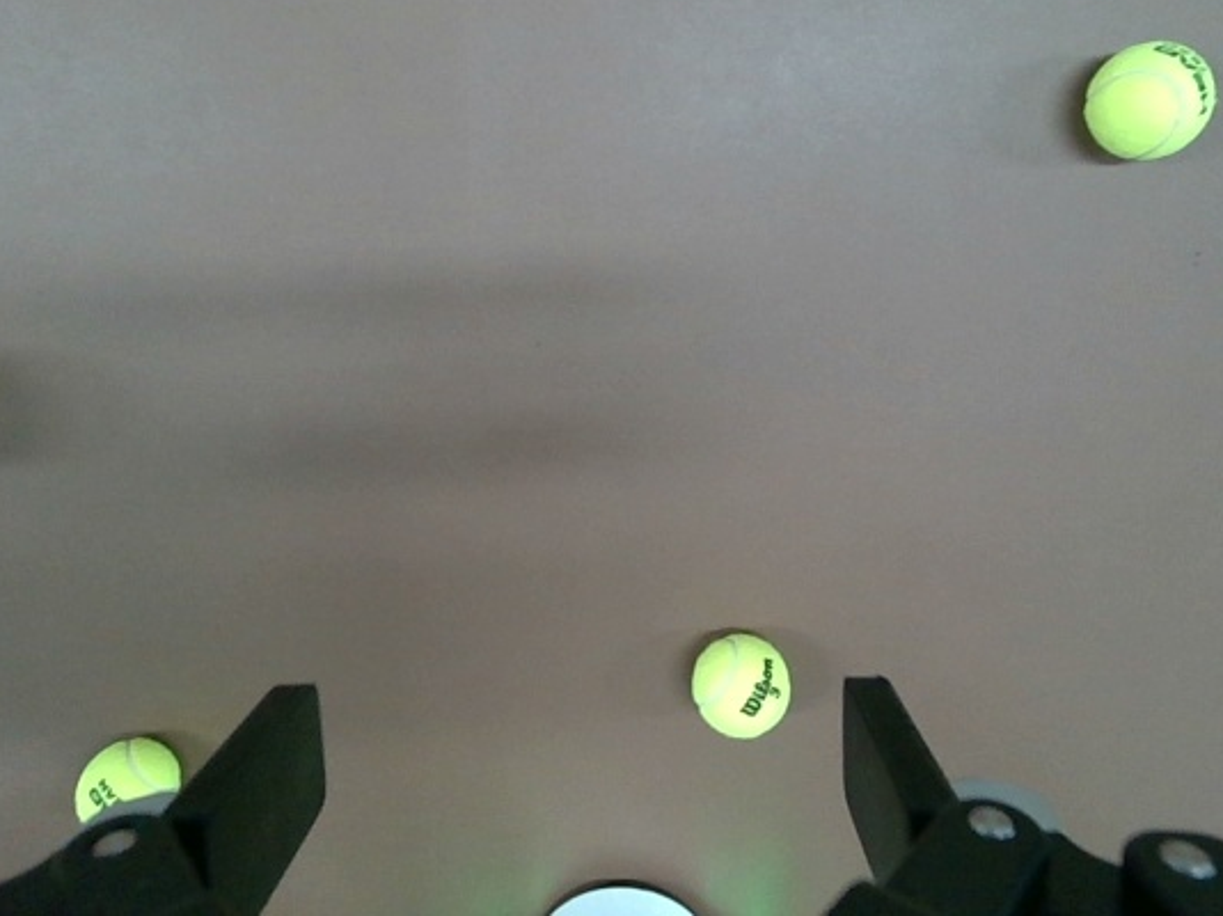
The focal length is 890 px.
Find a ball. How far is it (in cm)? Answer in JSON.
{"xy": [1153, 97], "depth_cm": 49.3}
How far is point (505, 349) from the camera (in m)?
0.597
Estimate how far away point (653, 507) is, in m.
0.621
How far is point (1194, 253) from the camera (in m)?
0.566
